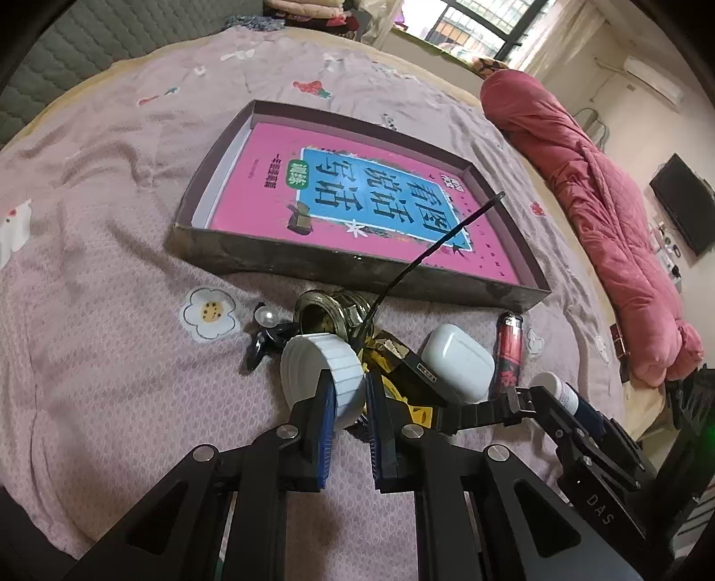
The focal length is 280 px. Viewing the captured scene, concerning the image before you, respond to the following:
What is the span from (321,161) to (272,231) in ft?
0.386

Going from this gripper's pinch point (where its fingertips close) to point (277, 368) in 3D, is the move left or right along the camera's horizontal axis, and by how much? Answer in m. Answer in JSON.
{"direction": "left", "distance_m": 0.040}

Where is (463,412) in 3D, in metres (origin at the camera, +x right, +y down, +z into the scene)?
(0.063, 0.061, 0.142)

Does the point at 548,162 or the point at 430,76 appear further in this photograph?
the point at 430,76

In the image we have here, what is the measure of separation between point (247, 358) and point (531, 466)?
21.8cm

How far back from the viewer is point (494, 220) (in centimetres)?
29.4

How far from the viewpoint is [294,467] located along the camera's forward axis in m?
0.065

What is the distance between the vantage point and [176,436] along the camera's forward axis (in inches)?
3.87

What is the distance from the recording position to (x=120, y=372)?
0.097 m

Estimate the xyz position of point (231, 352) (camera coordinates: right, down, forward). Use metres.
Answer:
(-0.064, 0.024, 0.134)

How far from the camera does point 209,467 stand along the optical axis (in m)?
0.057

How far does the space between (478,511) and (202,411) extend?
12.0cm

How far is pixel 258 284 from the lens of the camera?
0.505 ft

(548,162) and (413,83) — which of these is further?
(548,162)

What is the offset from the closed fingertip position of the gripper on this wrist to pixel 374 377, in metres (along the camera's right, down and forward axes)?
(0.009, -0.006, -0.022)

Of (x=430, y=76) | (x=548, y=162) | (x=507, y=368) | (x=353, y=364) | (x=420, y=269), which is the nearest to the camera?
(x=353, y=364)

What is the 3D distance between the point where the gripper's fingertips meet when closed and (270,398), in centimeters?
4.4

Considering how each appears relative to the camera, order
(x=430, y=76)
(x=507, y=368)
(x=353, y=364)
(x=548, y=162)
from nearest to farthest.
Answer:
(x=353, y=364), (x=507, y=368), (x=548, y=162), (x=430, y=76)

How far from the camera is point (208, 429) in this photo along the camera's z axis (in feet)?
0.353

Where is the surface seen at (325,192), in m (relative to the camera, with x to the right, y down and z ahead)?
(-0.024, -0.097, 0.219)

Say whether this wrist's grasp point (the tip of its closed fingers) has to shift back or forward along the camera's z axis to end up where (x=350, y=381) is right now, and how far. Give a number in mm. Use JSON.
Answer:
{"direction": "back", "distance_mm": 22}

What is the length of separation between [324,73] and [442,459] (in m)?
0.637

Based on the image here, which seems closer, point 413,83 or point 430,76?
point 413,83

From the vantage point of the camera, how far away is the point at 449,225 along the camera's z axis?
260 mm

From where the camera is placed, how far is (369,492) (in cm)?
11.9

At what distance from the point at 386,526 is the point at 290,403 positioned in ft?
0.283

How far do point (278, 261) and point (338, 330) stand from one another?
2.07 inches
